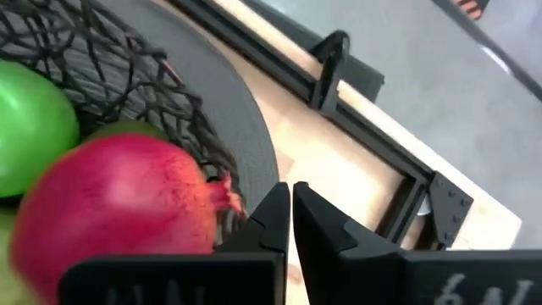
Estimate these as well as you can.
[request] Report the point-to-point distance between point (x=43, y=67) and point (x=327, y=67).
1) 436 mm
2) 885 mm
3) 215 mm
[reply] 3) 215 mm
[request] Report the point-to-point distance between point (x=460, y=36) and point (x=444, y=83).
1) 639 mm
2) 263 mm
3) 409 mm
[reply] 2) 263 mm
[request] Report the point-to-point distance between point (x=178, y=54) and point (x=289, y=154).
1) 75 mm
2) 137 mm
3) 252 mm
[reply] 2) 137 mm
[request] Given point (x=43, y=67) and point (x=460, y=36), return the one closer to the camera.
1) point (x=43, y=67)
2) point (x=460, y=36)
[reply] 1) point (x=43, y=67)
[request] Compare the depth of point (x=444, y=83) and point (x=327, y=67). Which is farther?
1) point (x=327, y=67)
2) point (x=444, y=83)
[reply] 2) point (x=444, y=83)
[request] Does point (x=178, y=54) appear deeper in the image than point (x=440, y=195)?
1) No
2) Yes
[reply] 1) No
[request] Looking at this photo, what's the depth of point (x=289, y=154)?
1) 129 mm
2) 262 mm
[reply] 2) 262 mm
